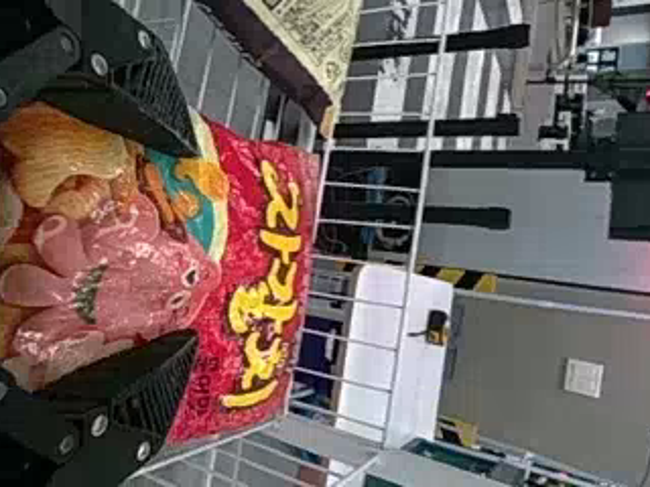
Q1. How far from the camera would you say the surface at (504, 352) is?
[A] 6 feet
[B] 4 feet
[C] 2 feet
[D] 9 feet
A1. A

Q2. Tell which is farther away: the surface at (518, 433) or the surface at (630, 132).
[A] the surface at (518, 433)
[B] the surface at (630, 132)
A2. A

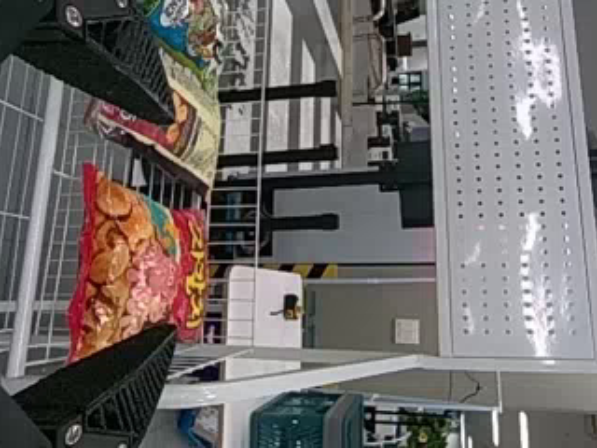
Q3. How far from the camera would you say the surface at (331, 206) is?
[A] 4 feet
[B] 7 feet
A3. B

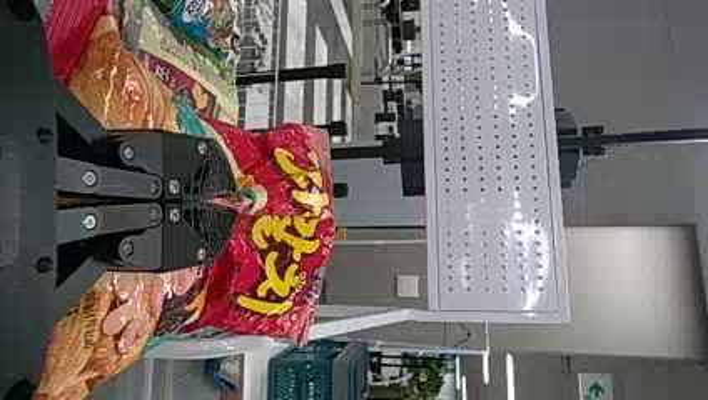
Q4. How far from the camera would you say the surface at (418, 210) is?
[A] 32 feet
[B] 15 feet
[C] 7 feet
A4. C

